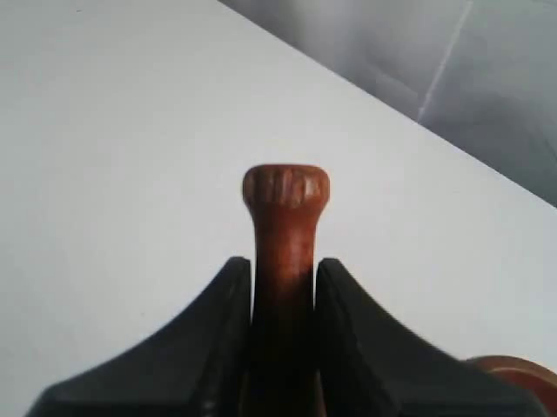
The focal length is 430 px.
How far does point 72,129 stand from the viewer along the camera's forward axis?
50.0 centimetres

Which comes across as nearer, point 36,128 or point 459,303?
point 459,303

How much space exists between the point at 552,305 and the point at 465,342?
3.94 inches

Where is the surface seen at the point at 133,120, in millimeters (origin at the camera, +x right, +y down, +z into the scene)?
(-173, -85, 518)

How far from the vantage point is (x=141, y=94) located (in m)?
0.553

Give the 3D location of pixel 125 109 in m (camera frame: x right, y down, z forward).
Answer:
(-0.187, -0.101, 0.531)

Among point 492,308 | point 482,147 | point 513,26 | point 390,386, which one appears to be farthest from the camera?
point 482,147

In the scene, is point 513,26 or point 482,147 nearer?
point 513,26

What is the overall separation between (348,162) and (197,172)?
17.3cm

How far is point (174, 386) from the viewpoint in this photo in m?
0.060

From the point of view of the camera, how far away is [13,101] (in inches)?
20.67

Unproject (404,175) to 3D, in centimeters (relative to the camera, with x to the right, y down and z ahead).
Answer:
(14.5, -1.8, 49.2)

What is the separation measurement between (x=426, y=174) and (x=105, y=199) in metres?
0.352

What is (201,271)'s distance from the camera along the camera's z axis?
0.388 metres

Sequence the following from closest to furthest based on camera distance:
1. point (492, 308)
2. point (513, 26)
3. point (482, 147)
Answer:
1. point (492, 308)
2. point (513, 26)
3. point (482, 147)

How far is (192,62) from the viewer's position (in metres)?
0.610

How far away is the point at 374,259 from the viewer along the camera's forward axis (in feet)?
1.343

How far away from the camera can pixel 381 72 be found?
24.68 inches

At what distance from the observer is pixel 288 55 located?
645mm

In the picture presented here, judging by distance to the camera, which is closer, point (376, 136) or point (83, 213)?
point (83, 213)

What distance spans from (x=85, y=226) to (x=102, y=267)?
52 mm

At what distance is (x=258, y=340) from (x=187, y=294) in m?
0.272

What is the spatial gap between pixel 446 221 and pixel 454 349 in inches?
5.47
